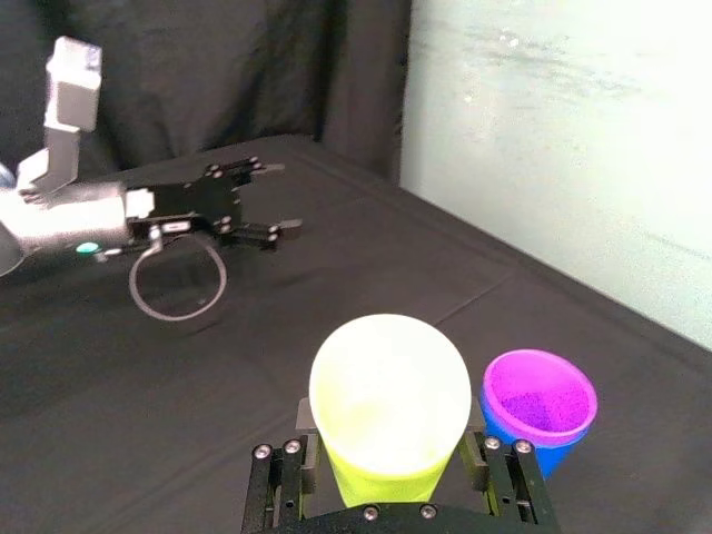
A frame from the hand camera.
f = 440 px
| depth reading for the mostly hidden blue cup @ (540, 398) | 308 millimeters |
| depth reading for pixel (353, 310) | 463 millimeters |
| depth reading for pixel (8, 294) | 485 millimeters |
